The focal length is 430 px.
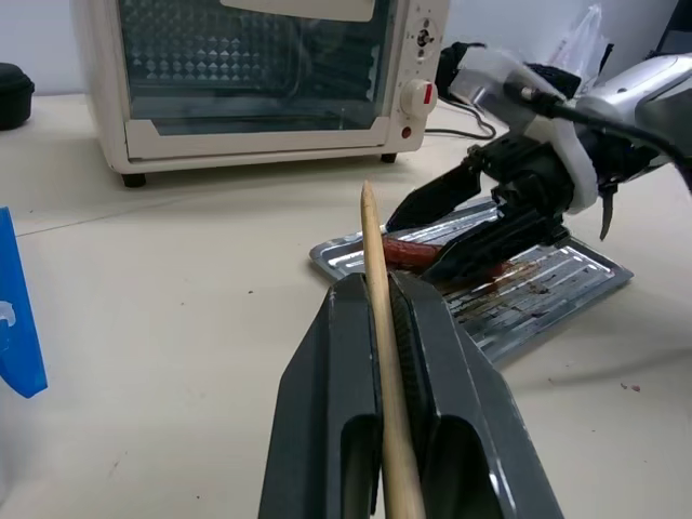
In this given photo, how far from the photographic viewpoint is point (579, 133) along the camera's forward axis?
256mm

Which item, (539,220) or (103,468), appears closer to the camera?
(103,468)

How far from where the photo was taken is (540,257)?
13.41 inches

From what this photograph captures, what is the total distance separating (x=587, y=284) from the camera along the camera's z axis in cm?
31.4

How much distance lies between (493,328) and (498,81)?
142 mm

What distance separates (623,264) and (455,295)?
0.187 metres

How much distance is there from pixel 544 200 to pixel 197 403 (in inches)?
8.77

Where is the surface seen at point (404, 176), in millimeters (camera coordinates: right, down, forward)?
(67, -97, 489)

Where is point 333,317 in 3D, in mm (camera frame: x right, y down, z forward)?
(-2, 10, 75)

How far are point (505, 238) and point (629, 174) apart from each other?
3.50 inches

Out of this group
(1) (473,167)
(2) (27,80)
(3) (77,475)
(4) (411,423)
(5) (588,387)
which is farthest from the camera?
(2) (27,80)

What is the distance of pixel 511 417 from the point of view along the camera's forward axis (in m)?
0.061

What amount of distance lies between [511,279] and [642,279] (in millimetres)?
129

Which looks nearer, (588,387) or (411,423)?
(411,423)

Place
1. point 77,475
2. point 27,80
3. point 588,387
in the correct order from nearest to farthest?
1. point 77,475
2. point 588,387
3. point 27,80

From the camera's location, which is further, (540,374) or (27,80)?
(27,80)

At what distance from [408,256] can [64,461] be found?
0.698 ft

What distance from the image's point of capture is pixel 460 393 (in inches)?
2.44

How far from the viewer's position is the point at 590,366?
250mm

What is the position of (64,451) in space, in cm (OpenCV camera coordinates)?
(-11.1, 7.5, 16.6)

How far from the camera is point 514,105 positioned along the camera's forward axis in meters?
0.245

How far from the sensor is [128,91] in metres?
0.333

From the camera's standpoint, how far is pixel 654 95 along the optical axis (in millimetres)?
242
